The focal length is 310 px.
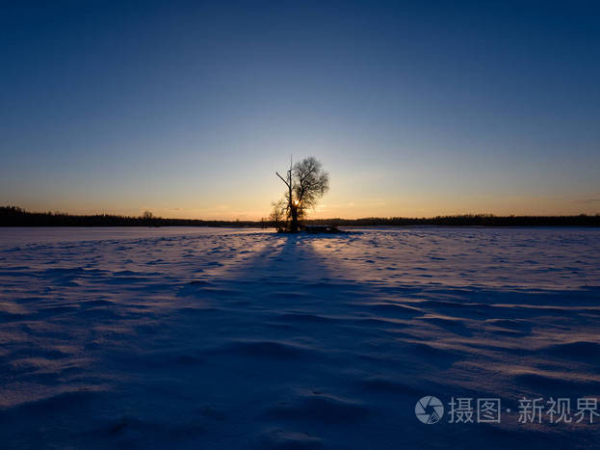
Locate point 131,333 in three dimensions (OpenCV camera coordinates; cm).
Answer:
(-163, 106, 293)

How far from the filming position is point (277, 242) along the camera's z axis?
17.0 m

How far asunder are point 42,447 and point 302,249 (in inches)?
442

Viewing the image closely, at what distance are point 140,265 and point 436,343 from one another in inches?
277

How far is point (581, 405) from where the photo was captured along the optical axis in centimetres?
188

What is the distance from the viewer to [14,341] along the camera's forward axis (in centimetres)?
270

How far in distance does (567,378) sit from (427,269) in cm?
501

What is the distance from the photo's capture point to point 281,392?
6.31 ft

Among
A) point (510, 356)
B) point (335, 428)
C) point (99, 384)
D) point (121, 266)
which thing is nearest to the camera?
point (335, 428)

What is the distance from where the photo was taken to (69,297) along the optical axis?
169 inches

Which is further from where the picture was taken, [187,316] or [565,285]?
[565,285]

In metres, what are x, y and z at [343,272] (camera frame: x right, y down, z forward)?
(0.92, 1.03, 6.68)

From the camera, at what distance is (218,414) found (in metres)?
1.69

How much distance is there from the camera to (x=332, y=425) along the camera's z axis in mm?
1619

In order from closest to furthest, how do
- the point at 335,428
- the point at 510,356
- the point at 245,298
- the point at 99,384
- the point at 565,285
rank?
the point at 335,428
the point at 99,384
the point at 510,356
the point at 245,298
the point at 565,285

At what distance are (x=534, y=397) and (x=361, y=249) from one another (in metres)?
10.6

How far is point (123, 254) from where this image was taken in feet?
32.4

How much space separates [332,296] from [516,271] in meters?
4.63

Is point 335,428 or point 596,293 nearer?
point 335,428

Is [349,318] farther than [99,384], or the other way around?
[349,318]

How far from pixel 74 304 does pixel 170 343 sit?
218 centimetres

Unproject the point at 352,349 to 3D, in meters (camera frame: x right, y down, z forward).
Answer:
(0.43, 1.05, 2.60)

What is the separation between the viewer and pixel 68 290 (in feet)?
15.5
